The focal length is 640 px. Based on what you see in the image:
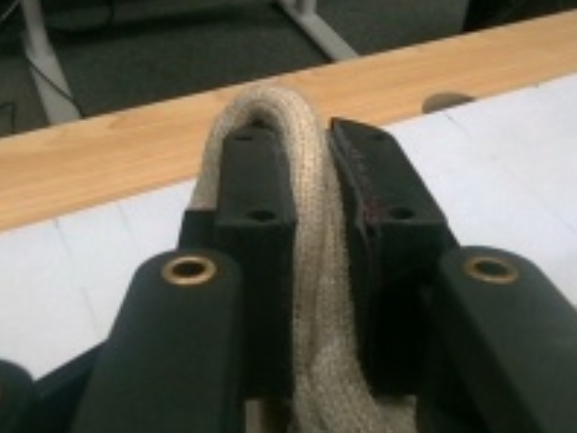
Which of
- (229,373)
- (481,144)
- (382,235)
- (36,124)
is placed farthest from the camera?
(36,124)

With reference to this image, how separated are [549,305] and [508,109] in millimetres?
365

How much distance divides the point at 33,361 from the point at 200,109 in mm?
211

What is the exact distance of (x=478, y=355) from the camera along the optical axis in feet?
0.219

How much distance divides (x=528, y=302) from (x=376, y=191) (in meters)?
0.028

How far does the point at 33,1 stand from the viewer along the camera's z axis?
146.5cm

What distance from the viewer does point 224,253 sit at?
3.30 inches

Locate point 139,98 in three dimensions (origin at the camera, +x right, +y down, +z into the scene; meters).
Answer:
(-0.359, -0.285, 1.516)

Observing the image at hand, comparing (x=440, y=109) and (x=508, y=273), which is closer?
(x=508, y=273)

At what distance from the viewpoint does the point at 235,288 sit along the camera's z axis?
7.5 centimetres

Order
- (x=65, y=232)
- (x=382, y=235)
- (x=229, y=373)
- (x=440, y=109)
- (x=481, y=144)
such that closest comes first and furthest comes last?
(x=229, y=373) < (x=382, y=235) < (x=65, y=232) < (x=481, y=144) < (x=440, y=109)

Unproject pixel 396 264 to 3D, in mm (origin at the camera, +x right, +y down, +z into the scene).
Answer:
(14, 6, 85)

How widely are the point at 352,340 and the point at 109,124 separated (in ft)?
1.118

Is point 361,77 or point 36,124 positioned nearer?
point 361,77

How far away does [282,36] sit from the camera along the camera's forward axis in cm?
178.2

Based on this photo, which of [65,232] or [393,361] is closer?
[393,361]

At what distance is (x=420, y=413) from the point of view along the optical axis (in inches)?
3.31

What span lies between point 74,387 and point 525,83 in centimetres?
45.9

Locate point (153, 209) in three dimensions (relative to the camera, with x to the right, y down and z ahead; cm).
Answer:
(-6.9, -0.4, 32.3)

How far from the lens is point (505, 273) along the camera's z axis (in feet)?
0.258

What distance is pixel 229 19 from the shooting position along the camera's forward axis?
1.828 metres

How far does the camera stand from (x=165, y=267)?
0.255ft

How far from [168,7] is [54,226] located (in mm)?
1672
